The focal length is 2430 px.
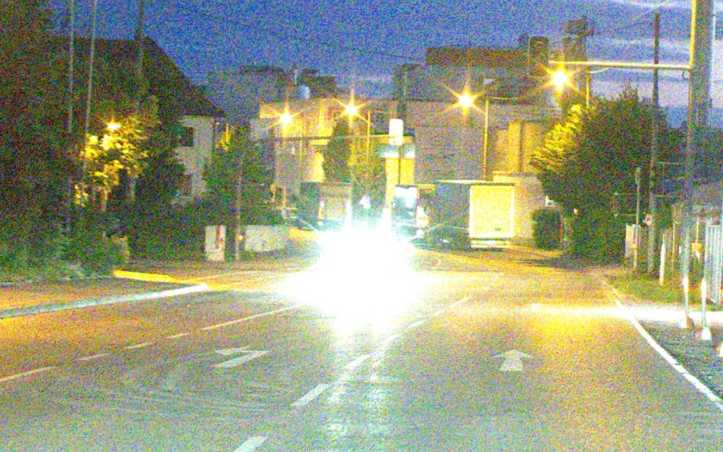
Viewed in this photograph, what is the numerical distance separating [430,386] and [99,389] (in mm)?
3125

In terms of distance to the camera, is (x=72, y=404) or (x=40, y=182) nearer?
(x=72, y=404)

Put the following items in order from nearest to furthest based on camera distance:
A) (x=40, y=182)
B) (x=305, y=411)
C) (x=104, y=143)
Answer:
1. (x=305, y=411)
2. (x=40, y=182)
3. (x=104, y=143)

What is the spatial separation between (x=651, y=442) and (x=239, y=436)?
2874 millimetres

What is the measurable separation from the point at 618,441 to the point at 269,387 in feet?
19.2

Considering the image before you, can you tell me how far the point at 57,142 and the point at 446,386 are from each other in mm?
31702

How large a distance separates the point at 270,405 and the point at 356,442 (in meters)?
3.56

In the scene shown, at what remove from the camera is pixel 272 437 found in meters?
16.8

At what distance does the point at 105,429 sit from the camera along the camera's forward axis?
17.4 meters

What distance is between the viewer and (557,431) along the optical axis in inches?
689

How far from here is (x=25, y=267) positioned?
50562mm

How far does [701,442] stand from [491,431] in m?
1.55

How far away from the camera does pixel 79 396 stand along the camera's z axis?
2059 cm

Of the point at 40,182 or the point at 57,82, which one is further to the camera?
the point at 57,82

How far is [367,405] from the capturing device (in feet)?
65.7

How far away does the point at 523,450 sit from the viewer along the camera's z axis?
628 inches

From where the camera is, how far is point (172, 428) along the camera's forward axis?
17.5m

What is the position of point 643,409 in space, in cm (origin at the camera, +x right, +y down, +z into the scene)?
(235, 151, 2018)

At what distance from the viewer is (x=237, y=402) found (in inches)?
785

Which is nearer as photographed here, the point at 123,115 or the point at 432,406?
the point at 432,406

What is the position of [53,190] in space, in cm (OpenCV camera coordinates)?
(-671, -77, 5337)

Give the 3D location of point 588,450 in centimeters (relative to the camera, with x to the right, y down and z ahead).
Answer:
(151, 148, 1614)

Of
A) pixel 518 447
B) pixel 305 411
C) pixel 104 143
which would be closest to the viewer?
pixel 518 447
